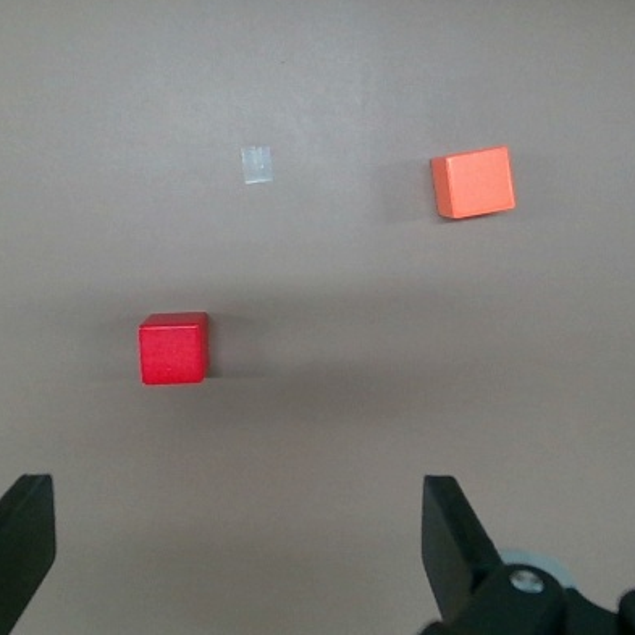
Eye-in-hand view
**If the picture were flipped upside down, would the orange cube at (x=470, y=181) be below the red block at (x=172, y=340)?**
yes

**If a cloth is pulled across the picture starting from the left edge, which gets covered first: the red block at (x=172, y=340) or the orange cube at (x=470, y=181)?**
the red block

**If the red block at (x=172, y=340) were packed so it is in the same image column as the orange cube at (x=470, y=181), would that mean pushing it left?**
no

